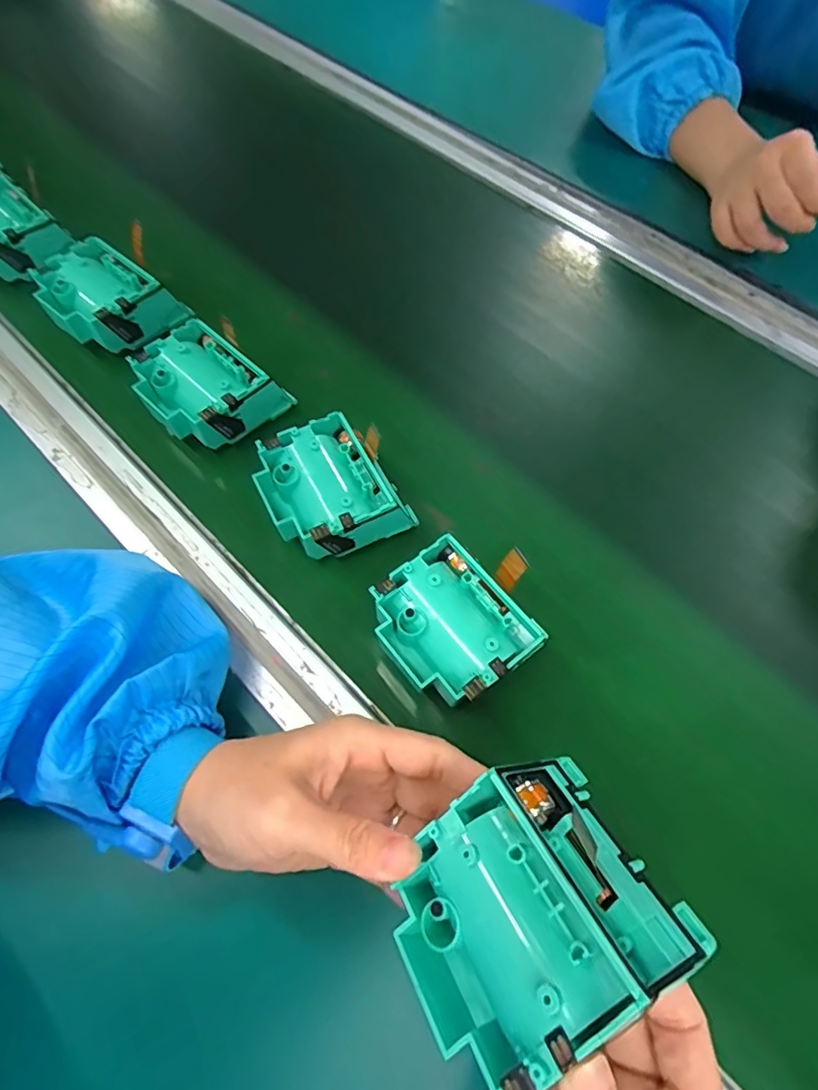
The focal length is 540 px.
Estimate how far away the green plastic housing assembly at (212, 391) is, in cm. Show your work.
Edge pixels: (147, 344), (251, 433)
True span: about 9.2 cm
Apparent span = sqrt((251 - 147)^2 + (433 - 344)^2) = 137 px
Depth = focal length * true span / apparent span = 540 * 9.2 / 137 = 36.3 cm
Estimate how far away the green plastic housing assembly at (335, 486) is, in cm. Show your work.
Edge pixels: (293, 427), (353, 553)
True span: about 8.3 cm
Apparent span = sqrt((353 - 293)^2 + (553 - 427)^2) = 140 px
Depth = focal length * true span / apparent span = 540 * 8.3 / 140 = 32.0 cm
